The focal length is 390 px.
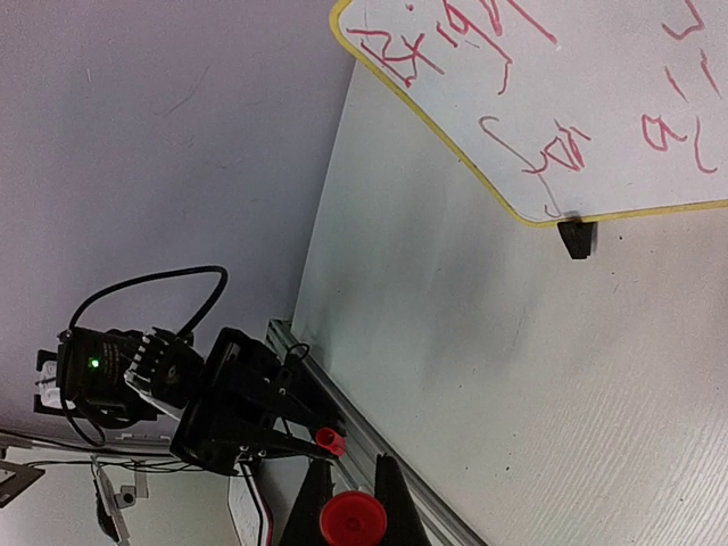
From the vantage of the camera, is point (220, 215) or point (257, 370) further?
point (220, 215)

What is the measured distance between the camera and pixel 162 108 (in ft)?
1.837

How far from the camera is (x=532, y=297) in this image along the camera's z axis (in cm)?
29.6

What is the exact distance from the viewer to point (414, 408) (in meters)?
0.403

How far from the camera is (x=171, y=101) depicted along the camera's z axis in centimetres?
56.3

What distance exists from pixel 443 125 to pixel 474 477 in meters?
0.297

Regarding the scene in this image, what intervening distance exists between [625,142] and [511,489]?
275mm

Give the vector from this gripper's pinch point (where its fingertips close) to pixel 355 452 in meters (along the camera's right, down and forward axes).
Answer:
(-0.002, 0.179, 0.375)

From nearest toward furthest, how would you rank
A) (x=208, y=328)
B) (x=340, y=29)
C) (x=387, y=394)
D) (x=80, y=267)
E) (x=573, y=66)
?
(x=573, y=66)
(x=340, y=29)
(x=387, y=394)
(x=80, y=267)
(x=208, y=328)

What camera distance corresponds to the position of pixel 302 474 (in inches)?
23.56

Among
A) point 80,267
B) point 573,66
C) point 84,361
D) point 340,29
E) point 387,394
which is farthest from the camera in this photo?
point 80,267

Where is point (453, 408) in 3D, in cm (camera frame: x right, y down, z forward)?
(9.5, 13.1, 35.4)

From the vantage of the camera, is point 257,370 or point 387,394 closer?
point 257,370

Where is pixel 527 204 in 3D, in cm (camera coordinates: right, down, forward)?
(12.4, -5.0, 26.2)

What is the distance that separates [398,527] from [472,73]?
0.202 meters

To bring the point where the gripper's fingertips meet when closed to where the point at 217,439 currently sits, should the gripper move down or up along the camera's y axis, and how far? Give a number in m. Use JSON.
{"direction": "down", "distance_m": 0.052}

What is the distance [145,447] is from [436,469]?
2.157 ft

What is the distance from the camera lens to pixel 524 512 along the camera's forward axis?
0.259m

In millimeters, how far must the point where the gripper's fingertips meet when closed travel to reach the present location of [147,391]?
128

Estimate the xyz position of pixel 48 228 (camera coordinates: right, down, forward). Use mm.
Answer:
(-527, -78, 528)

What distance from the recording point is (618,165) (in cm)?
18.4

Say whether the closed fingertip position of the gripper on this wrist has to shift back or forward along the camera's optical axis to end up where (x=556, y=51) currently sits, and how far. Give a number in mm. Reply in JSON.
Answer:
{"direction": "forward", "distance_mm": 50}

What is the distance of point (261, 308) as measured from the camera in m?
0.735

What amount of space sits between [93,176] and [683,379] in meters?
0.771

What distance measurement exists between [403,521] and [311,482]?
0.93 inches

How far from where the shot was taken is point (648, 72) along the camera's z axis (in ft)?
0.407

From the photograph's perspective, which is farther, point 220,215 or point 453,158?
point 220,215
